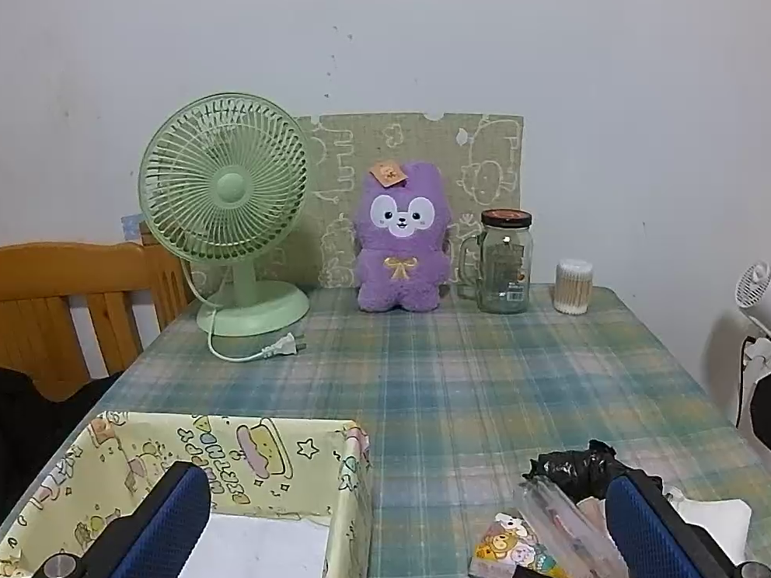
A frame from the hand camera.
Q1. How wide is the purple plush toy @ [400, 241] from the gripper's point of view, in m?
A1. 0.130

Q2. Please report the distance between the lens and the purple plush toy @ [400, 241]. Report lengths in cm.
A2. 65.2

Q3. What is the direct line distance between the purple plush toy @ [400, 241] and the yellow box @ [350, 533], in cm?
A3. 48.6

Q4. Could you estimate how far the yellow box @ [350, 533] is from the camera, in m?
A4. 0.219

